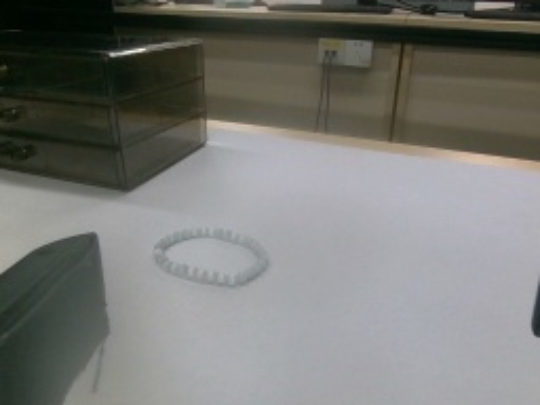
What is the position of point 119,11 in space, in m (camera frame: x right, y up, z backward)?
(-0.470, 0.595, -1.455)

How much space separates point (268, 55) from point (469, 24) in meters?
0.623

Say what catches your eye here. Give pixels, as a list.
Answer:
- bracelet (209, 256)

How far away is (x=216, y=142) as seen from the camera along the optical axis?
0.476 metres

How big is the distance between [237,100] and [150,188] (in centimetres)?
134.3

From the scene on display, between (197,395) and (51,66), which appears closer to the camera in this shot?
(197,395)

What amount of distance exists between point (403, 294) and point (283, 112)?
141.8cm

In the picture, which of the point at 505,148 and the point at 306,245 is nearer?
the point at 306,245

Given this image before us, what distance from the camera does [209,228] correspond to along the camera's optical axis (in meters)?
0.305

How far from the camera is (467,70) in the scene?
53.44 inches

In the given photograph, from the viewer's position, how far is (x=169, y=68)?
1.272 ft

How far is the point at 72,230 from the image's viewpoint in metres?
0.305

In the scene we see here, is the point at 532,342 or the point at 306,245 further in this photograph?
the point at 306,245

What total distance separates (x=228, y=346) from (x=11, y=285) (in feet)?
0.491

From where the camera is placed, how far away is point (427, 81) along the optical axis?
141.0cm

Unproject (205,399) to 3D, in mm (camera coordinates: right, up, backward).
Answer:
(-25, -78, -180)

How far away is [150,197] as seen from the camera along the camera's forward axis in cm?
35.5

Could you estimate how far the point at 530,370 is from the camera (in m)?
0.193
